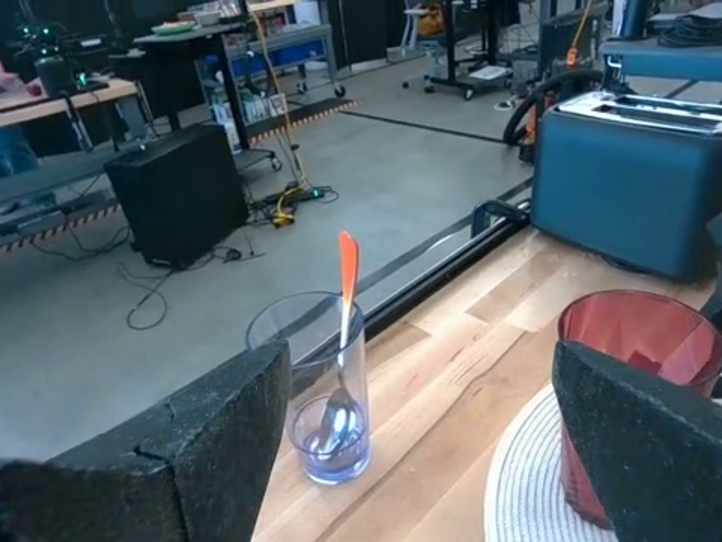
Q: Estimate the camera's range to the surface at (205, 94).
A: ~142.8 in
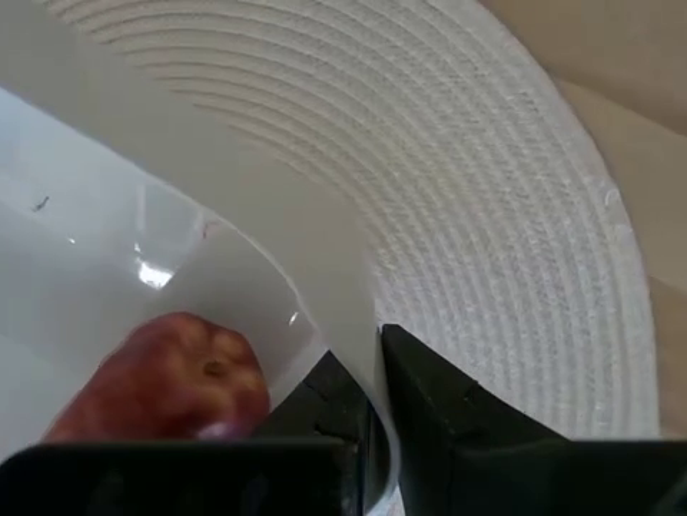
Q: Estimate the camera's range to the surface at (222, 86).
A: ~7.0 in
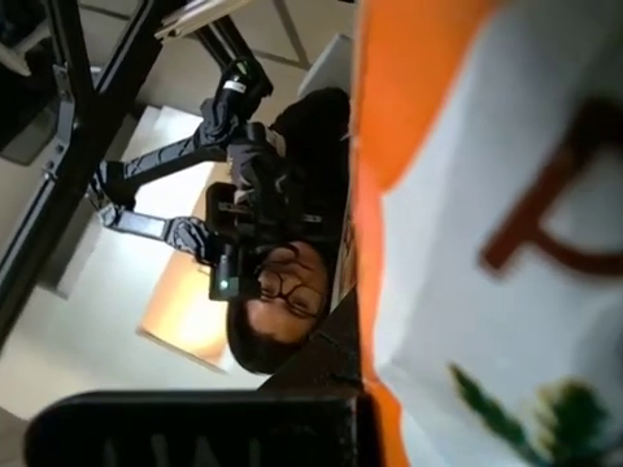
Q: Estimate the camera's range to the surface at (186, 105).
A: ~128.7 in
